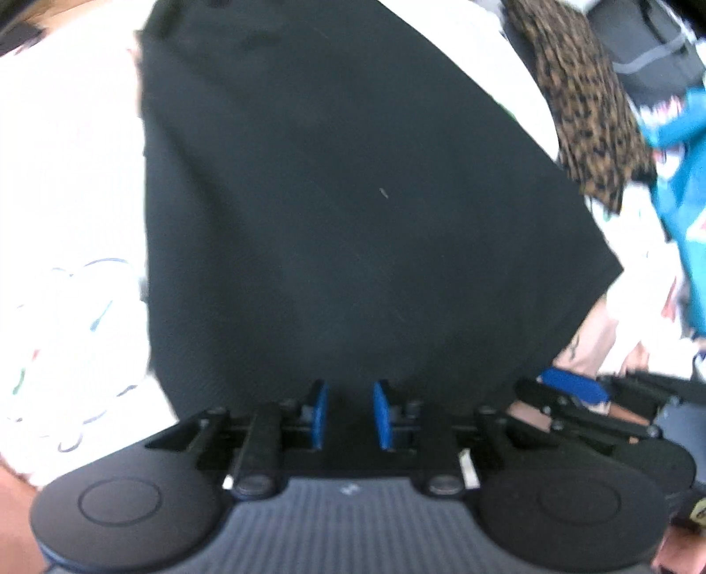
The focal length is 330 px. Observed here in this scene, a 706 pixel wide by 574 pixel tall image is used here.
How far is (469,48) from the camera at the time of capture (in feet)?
0.929

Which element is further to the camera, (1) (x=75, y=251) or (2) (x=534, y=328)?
(2) (x=534, y=328)

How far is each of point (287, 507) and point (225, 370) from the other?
0.143m

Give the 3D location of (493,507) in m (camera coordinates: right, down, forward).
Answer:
(0.026, 0.037, 0.047)

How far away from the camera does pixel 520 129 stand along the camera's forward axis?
0.245 m

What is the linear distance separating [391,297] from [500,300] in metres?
0.088

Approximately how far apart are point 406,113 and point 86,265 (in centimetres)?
26.4

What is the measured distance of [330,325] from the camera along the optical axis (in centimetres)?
19.7

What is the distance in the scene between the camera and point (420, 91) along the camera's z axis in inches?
8.91

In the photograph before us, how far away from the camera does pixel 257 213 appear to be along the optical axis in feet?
0.636

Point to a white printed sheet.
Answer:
(66, 220)

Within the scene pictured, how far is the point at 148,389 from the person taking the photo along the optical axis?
0.171m

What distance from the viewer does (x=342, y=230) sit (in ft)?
0.672

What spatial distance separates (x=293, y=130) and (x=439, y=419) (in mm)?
203

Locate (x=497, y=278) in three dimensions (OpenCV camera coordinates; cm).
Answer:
(11.1, -1.7, 22.8)

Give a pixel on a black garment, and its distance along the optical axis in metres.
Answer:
[353, 198], 0.209 metres

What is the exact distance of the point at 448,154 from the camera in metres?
0.228

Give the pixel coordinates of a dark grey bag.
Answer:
[639, 48]
